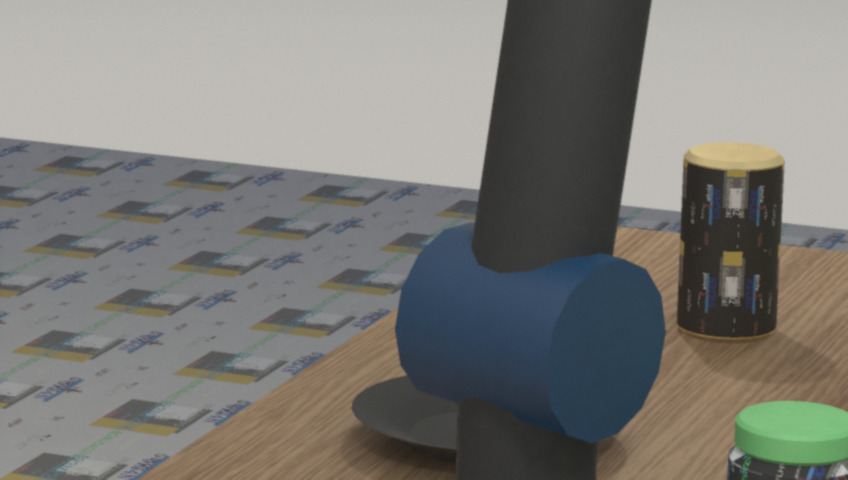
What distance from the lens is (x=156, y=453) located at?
4.773m

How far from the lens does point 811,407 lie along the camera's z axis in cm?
155.7

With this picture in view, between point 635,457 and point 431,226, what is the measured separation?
435.9cm

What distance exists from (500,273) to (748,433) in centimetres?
14.7

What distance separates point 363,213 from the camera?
20.572 feet

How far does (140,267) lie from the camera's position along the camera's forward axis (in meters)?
5.831

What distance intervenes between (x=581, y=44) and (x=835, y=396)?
53.9 centimetres

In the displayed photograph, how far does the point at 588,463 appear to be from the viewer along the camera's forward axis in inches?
60.07

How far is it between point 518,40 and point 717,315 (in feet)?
1.958

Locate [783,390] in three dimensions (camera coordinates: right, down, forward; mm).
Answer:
(224, 94, 1959)

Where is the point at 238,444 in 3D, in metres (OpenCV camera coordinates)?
(-0.108, 0.119, 1.832)

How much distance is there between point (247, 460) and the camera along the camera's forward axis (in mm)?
1804

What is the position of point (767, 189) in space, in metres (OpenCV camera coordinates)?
(0.222, -0.033, 2.036)

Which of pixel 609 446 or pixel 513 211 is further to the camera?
pixel 609 446

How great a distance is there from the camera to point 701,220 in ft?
6.701

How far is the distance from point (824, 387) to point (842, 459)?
44.9 centimetres

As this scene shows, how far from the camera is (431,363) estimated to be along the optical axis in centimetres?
151.8

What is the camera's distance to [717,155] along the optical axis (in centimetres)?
204.5

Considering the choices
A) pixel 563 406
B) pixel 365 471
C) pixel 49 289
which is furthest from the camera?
pixel 49 289

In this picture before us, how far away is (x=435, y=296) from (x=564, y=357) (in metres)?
0.077

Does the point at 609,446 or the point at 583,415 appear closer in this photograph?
the point at 583,415

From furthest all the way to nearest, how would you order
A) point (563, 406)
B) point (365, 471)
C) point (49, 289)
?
point (49, 289)
point (365, 471)
point (563, 406)
